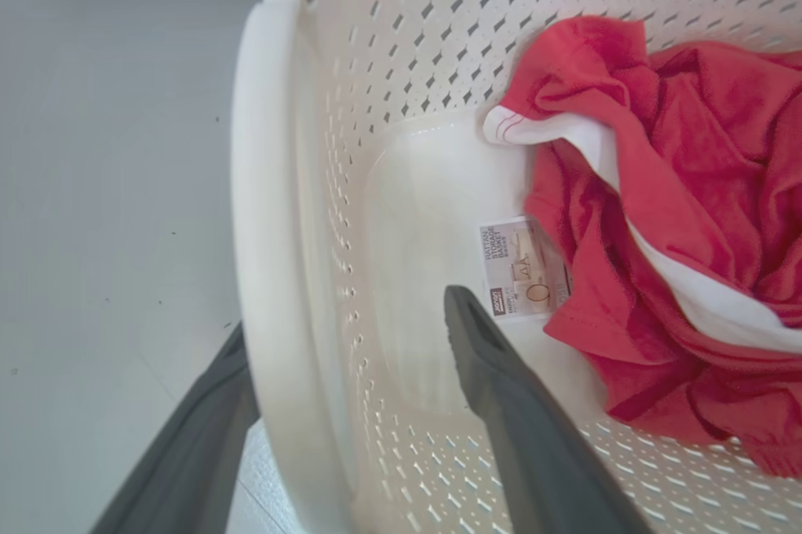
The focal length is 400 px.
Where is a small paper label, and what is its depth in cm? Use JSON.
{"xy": [524, 268], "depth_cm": 22.9}
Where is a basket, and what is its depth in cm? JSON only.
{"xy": [371, 176], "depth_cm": 23.0}
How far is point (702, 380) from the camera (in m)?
0.180
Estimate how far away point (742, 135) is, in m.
0.172
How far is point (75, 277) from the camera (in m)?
0.223
